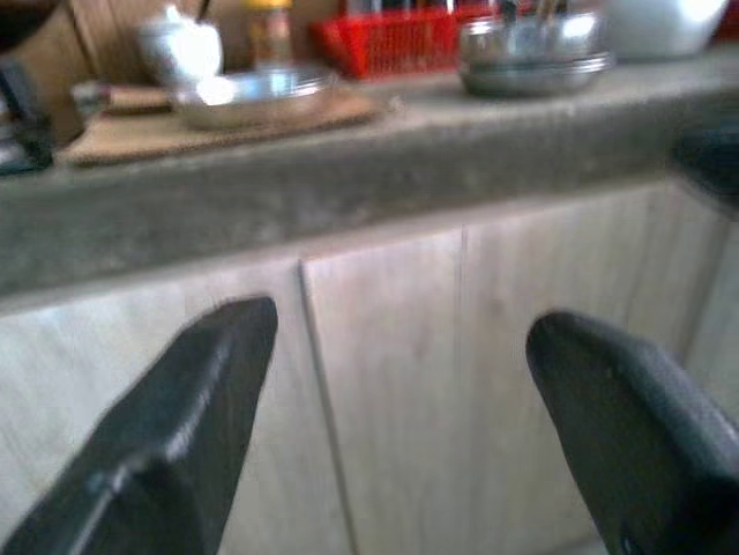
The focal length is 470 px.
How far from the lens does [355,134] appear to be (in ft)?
1.248

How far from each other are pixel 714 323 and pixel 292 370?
0.535m

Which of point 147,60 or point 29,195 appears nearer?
point 29,195

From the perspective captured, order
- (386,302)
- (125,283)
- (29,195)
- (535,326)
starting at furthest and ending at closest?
(386,302) > (125,283) > (29,195) > (535,326)

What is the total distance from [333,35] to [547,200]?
429 millimetres

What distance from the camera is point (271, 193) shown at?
37.0 centimetres

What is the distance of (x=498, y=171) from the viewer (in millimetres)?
417

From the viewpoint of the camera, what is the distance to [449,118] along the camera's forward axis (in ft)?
1.321

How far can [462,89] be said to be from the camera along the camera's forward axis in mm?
528

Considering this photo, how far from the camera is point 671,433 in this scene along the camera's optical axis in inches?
2.36

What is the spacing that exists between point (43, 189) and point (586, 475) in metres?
0.376

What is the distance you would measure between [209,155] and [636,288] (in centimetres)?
47.8

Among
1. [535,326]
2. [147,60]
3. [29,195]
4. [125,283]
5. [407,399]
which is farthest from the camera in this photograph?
[147,60]

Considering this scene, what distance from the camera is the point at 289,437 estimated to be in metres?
0.508

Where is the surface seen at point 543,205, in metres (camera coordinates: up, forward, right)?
(0.068, 0.448, 0.163)

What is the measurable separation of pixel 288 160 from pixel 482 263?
0.212m

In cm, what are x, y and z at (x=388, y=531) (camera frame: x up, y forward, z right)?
(-35.2, 64.9, 2.2)

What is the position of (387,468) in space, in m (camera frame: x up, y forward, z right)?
(-0.236, 0.577, 0.018)

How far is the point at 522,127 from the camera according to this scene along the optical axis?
404 millimetres

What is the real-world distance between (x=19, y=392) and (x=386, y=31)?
23.62 inches

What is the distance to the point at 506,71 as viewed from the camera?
448 mm

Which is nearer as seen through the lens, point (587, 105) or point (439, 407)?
point (587, 105)
